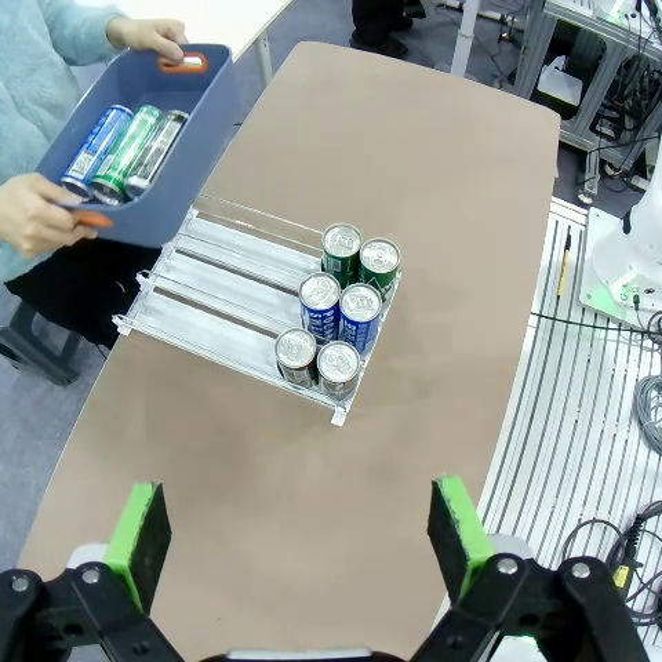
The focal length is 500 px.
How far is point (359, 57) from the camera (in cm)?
95.6
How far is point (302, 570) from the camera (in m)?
0.62
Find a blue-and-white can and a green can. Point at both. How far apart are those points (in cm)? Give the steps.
Blue-and-white can: pixel (320, 290), depth ≈ 60.5 cm
Green can: pixel (342, 240), depth ≈ 62.9 cm
Difference in the image plane ≈ 7.3 cm
Depth difference = 62.9 − 60.5 = 2.4 cm
Distance = √(difference in the image plane² + depth difference²) = √(7.3² + 2.4²) = 7.7 cm
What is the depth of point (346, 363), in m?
0.59
